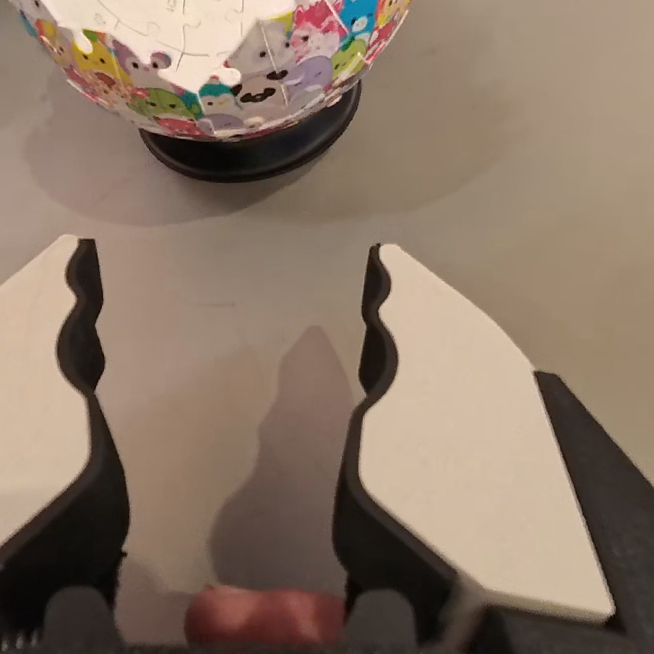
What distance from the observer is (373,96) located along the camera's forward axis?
226 millimetres

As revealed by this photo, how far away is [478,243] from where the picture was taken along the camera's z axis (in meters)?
0.20

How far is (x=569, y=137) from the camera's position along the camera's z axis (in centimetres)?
21.3

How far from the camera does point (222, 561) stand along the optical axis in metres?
0.16

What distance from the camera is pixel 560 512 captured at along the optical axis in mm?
76

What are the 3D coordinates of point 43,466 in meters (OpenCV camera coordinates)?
(-0.036, 0.017, 0.069)

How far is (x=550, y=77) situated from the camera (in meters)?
0.22

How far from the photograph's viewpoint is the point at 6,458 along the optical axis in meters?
0.07

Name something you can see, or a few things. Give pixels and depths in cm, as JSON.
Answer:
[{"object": "half-built puzzle ball", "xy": [217, 4], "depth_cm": 22.9}]

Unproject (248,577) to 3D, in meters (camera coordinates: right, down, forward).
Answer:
(-0.023, 0.066, 0.158)

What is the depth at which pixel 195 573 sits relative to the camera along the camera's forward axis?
15.8 cm
